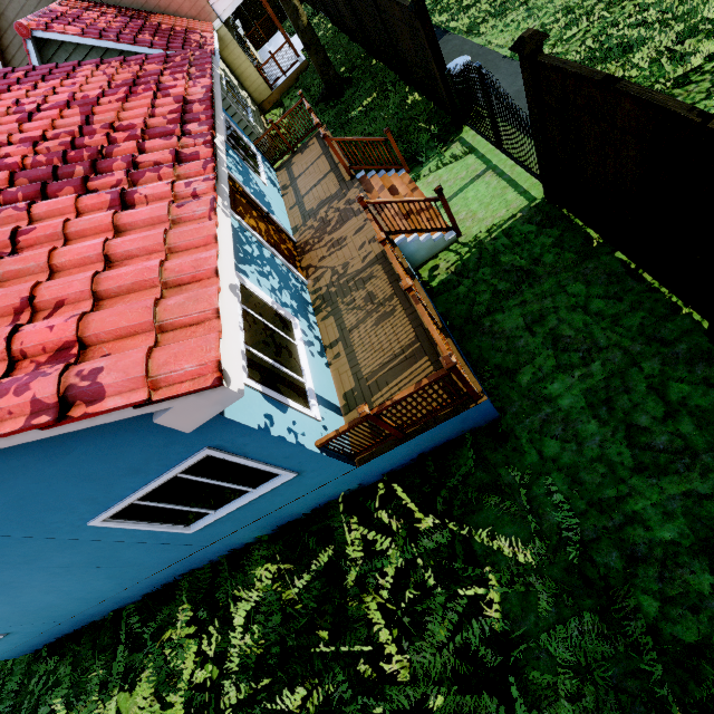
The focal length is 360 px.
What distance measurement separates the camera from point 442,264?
6820 mm

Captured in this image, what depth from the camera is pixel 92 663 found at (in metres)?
7.07

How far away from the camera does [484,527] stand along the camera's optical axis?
14.8 feet

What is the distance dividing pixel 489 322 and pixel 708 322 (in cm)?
255

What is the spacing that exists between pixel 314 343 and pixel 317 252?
268 centimetres

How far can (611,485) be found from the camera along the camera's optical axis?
4.05 m

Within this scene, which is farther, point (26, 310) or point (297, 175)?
point (297, 175)

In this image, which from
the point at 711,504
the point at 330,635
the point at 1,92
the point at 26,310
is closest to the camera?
the point at 26,310

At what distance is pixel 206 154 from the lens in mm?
4832

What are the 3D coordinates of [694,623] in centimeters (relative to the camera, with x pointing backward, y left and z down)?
(-330, -312, 246)

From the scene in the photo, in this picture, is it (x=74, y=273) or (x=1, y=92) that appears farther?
(x=1, y=92)

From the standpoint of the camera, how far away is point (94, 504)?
3887mm

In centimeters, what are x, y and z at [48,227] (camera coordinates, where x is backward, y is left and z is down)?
(-367, 317, -134)

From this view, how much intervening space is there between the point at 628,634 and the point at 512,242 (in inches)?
214

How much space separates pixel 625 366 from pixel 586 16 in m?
8.55

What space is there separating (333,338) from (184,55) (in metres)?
7.85

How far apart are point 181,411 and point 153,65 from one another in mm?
9232

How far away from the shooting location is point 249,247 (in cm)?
598

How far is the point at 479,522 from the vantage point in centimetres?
457

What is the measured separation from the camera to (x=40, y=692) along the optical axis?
7383 mm

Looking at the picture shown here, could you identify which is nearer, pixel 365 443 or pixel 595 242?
pixel 365 443

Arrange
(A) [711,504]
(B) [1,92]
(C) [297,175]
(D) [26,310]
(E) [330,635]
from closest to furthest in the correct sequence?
(D) [26,310] → (A) [711,504] → (E) [330,635] → (B) [1,92] → (C) [297,175]

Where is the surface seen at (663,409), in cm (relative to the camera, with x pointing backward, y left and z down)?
(-412, -354, 61)
